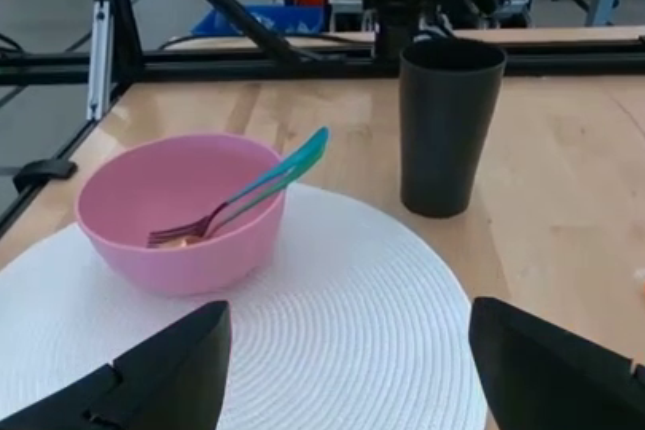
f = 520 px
> With y pointing up, when moving the mouse from the cup at (435, 78) to the teal-handled fork at (301, 161), is the vertical offset negative or positive?
negative
> If a vertical line swept across the image from left to right, which would it hit last: the teal-handled fork at (301, 161) or the cup at (435, 78)?
the cup
> If the photo is flipped horizontally, on which side of the cup at (435, 78) would the teal-handled fork at (301, 161) appear: right or left?
right
> Sweeping upward from the bottom border of the picture, would the cup at (435, 78) be reached before the teal-handled fork at (301, 161)?
no
